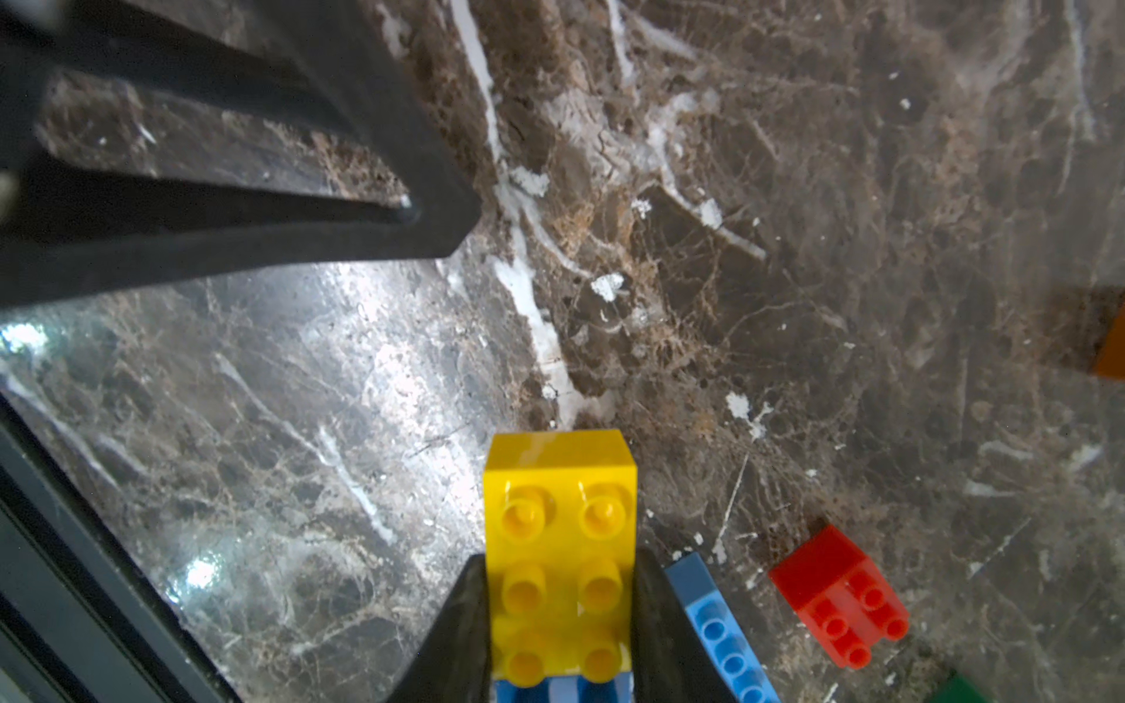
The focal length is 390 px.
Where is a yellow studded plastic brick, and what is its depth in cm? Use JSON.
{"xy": [560, 479], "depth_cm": 8.1}
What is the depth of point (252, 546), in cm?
14.1
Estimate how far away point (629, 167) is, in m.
0.12
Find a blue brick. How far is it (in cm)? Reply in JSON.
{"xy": [736, 662], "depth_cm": 14.0}
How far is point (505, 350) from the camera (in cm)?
13.3
